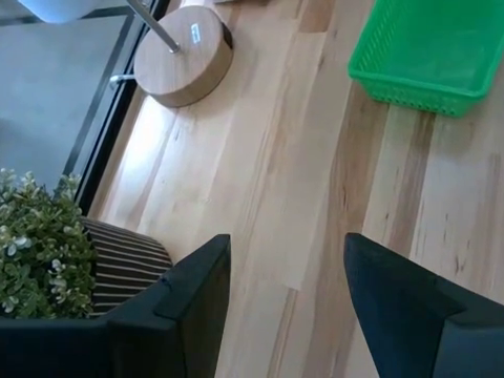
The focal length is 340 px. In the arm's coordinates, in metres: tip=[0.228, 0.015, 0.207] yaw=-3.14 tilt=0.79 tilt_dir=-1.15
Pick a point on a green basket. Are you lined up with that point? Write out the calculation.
Green basket: at (432, 43)
Going straight down, the gripper lands at: (370, 294)
Error right in the picture ~ 0.090 m
Error up in the picture ~ 0.248 m
Picture right, in the arm's axes = (cos(yaw), sin(yaw)) = (cos(-3.14), sin(-3.14)) = (-1.000, -0.002)
Picture up, in the arm's axes = (-sin(yaw), cos(yaw)) = (0.002, -1.000)
Move = error right * picture right + error up * picture up = 0.090 * (-1.000, -0.002) + 0.248 * (0.002, -1.000) = (-0.090, -0.248) m
New position = tip + move = (0.228, 0.015) + (-0.090, -0.248) = (0.138, -0.233) m
Length of the move = sqrt((-0.090)**2 + (-0.248)**2) = 0.264 m
Lined up (within 0.02 m)? 0.264 >= 0.02, so no
